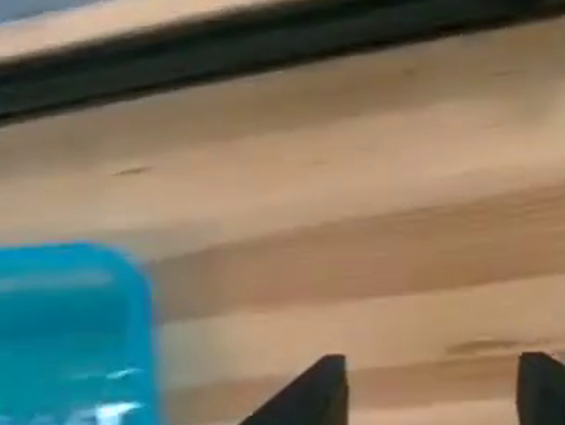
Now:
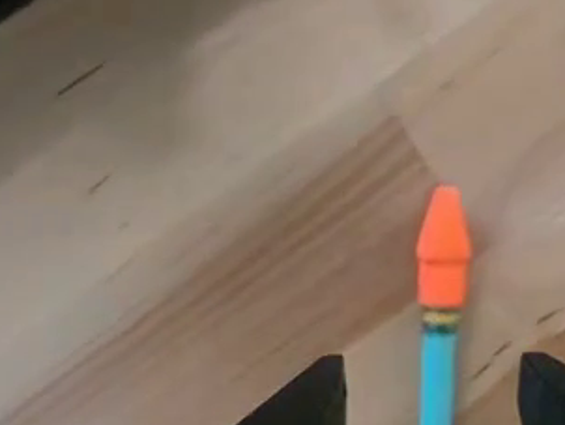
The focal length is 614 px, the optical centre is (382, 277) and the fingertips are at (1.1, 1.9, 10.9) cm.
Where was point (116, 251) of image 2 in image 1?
[472, 163]
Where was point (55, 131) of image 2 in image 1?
[481, 92]
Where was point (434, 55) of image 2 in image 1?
out of view
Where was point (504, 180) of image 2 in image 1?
out of view
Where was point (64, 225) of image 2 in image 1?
[456, 138]
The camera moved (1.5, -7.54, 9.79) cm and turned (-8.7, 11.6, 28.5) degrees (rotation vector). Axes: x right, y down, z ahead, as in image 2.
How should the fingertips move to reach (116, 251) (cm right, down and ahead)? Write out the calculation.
In image 1: (472, 163)
Lens distortion: small
Without the rotation = (472, 163) rotated by (8.7, -11.6, -28.5) degrees = (261, 67)
Disparity in y = 67 - 251 = -184 px
Pixels from centre = 67 - 277 = -210 px
Depth = (focal length * move down - pixels from centre * move ahead) / disparity = (614 * (-7.54) - (-210) * 9.79) / (-184) = (-4629.56 - (-2055.9)) / (-184) = -2573.66 / (-184) = 14.0 cm
Right of the camera = (x - centre x) * depth / focal length = (116 - 382) * 14.0 / 614 = -6.1 cm
Down from the camera = (y - centre y) * depth / focal length = (251 - 277) * 14.0 / 614 = -0.6 cm
From the fingertips = (right, down, depth) - fingertips = (-6.1, -0.6, 14.0) - (1.1, 1.9, 10.9) = (-7.2, -2.5, 3.1) cm
Is that point where the fingertips would close? no
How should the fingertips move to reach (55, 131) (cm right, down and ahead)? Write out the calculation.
In image 1: (481, 92)
Lens distortion: small
Without the rotation = (481, 92) rotated by (8.7, -11.6, -28.5) degrees = (232, -9)
Disparity in x = 232 - 55 = 177 px
Pixels from centre = 232 - 382 = -150 px
Depth = (focal length * move right - pixels from centre * move ahead) / disparity = (614 * 1.5 - (-150) * 9.79) / 177 = (921 - (-1468.5)) / 177 = 2389.5 / 177 = 13.5 cm
Right of the camera = (x - centre x) * depth / focal length = (55 - 382) * 13.5 / 614 = -7.2 cm
Down from the camera = (y - centre y) * depth / focal length = (131 - 277) * 13.5 / 614 = -3.2 cm
From the fingertips = (right, down, depth) - fingertips = (-7.2, -3.2, 13.5) - (1.1, 1.9, 10.9) = (-8.3, -5.1, 2.6) cm
Is that point where the fingertips would close? no
